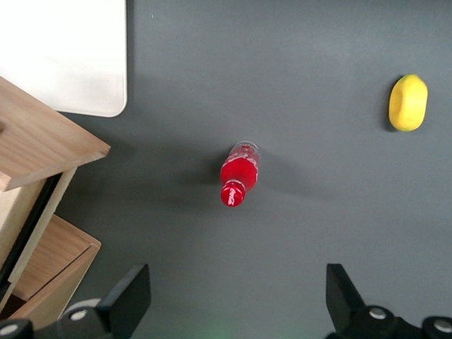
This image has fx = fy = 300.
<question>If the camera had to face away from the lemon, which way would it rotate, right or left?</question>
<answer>Left.</answer>
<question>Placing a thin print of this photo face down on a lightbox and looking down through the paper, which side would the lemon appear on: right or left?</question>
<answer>Left.</answer>
